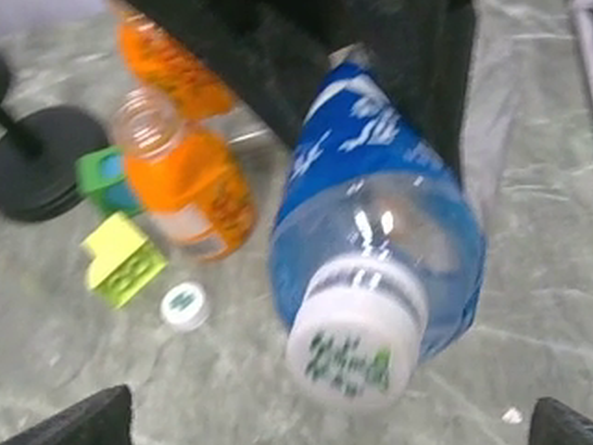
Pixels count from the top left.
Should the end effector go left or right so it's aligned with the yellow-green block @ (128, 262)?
Left.
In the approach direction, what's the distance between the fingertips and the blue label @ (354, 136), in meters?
0.072 meters.
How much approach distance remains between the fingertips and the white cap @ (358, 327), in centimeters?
1.9 centimeters.
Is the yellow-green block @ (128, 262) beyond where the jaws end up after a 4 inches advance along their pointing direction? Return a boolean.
True
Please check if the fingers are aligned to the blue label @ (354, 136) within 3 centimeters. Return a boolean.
True
